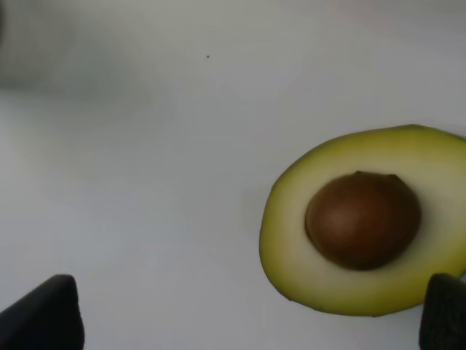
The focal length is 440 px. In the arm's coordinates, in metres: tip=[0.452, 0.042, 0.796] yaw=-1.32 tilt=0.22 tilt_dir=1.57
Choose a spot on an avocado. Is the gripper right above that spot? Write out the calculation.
Avocado: at (364, 222)
Where the gripper would land: (269, 221)
Offset right in the picture ≈ 0.033 m
Offset up in the picture ≈ 0.006 m
Picture right, in the arm's axes = (cos(yaw), sin(yaw)) = (cos(-1.32), sin(-1.32)) = (0.248, -0.969)
Picture up, in the arm's axes = (-sin(yaw), cos(yaw)) = (0.969, 0.248)
Move = offset right × picture right + offset up × picture up = 0.033 × (0.248, -0.969) + 0.006 × (0.969, 0.248) = (0.014, -0.030) m
Goal = tip + move = (0.452, 0.042) + (0.014, -0.030) = (0.466, 0.012) m
Length of the move = √(0.014² + (-0.030)²) = 0.033 m
Lined up (within 0.02 m)? 0.033 ≥ 0.02, so no
